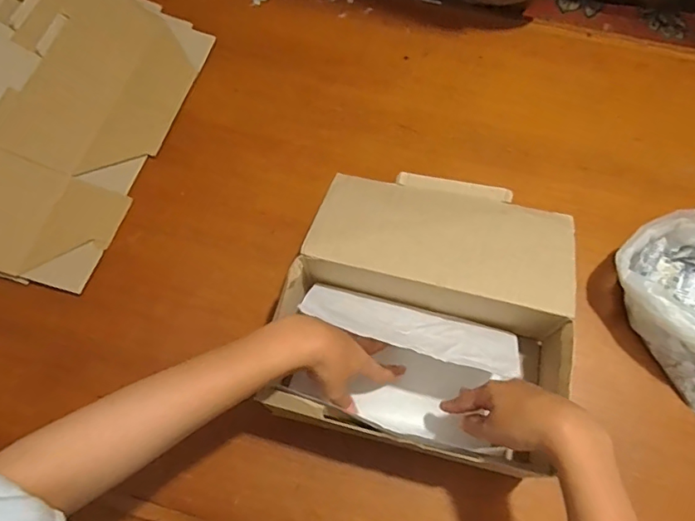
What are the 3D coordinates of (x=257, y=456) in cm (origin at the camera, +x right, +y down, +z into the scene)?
(-9.1, 20.0, 51.9)

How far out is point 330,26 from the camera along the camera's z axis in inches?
29.36

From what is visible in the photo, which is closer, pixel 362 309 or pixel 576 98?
pixel 362 309

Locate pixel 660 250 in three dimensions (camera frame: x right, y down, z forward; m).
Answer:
(0.344, -0.011, 0.542)

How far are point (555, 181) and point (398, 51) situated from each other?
0.292 m

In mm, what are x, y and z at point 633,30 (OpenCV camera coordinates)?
(448, -361, 774)

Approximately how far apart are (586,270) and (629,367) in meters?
0.117

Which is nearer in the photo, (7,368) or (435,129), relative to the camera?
(7,368)

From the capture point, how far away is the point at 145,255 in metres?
0.612

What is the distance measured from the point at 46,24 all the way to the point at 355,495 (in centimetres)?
70.3

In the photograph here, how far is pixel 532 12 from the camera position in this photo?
781 mm

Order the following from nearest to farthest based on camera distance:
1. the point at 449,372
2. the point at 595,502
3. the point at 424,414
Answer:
1. the point at 595,502
2. the point at 424,414
3. the point at 449,372

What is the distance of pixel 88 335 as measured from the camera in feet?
1.899

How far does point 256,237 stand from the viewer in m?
0.629

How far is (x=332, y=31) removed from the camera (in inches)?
29.16

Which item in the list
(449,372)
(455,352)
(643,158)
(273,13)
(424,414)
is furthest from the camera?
(273,13)

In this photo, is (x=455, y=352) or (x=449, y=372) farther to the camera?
(x=449, y=372)

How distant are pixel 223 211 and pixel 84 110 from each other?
0.747ft

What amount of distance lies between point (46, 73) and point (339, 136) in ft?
1.259

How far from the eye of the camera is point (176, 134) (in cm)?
67.6

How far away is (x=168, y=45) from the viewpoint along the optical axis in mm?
719

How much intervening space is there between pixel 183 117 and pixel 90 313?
0.917 feet

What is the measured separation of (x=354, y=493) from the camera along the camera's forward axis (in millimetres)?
505
